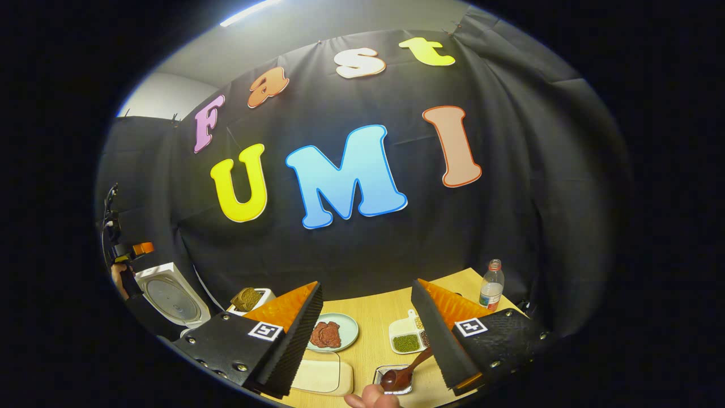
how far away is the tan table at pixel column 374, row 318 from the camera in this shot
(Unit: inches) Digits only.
18.6
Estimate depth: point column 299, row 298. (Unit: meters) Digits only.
0.107
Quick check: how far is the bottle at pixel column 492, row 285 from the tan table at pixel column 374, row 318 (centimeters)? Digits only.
36.9
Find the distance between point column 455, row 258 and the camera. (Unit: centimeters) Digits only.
55.0
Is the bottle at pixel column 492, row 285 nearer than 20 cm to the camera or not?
no
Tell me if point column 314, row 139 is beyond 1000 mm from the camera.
no
